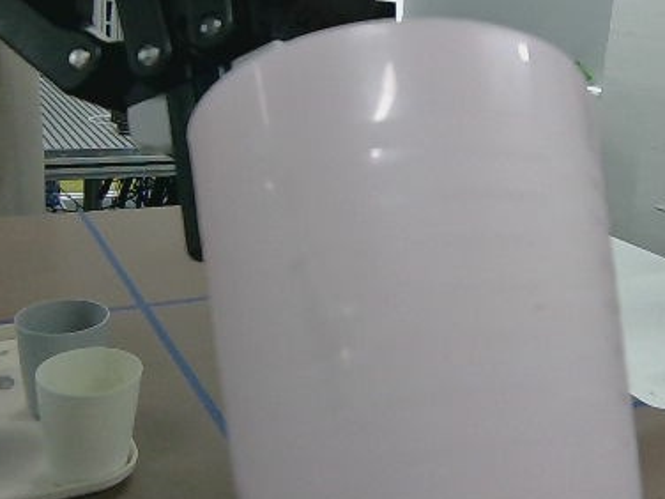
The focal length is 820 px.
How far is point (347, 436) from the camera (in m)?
0.105
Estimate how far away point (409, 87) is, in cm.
11.2
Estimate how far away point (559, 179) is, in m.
0.118
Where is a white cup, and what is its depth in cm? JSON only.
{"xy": [87, 386], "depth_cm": 63.9}
